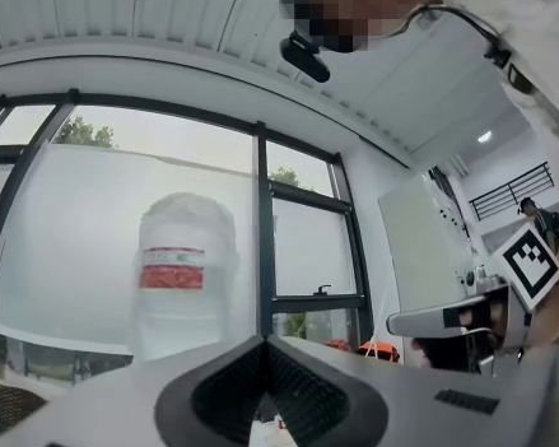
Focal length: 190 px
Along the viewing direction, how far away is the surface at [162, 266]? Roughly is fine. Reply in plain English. About 38 cm.
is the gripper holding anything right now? it doesn't look like it's holding anything.
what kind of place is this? it's an indoor space with big dark-framed windows and a white ribbed ceiling.
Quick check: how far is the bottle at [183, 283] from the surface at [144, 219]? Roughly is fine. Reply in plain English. It's about 20 cm.
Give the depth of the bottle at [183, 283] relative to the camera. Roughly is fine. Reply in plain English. Estimated at 38 cm.
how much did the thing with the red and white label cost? can't tell from a photo
